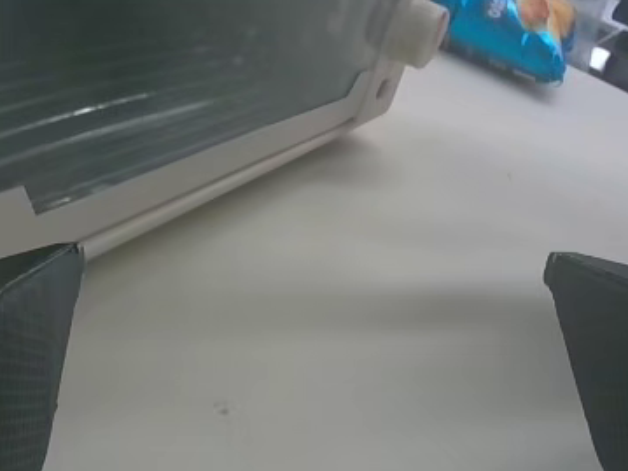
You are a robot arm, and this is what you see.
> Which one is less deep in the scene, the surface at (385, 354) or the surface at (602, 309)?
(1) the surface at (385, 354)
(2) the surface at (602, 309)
2
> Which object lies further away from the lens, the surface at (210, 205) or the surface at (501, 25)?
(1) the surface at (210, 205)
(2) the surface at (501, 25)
2
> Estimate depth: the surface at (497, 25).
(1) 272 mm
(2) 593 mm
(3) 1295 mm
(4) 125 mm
2
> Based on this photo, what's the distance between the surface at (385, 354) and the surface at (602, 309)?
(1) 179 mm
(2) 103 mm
1
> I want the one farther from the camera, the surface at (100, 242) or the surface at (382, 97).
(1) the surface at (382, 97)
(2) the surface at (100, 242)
1
